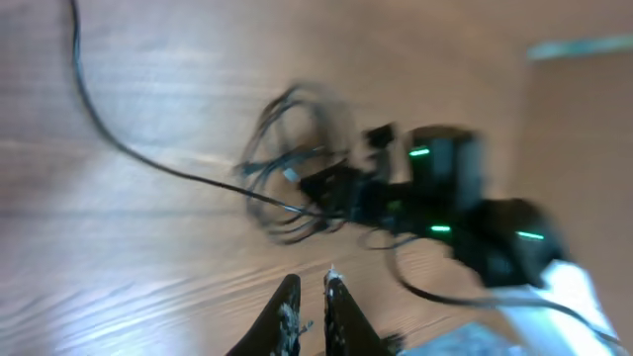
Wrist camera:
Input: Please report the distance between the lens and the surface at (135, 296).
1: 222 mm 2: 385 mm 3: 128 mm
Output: 2
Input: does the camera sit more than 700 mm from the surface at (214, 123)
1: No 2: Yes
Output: 1
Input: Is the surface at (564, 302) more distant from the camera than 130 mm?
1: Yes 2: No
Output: 1
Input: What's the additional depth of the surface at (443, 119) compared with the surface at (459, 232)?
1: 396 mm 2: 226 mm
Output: 1
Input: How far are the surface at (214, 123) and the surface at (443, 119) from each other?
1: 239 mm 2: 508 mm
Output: 2
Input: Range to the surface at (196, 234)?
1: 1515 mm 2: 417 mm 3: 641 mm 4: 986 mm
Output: 2
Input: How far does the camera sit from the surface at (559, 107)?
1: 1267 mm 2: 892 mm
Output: 2
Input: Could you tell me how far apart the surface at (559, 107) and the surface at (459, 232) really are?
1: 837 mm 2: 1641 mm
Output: 1
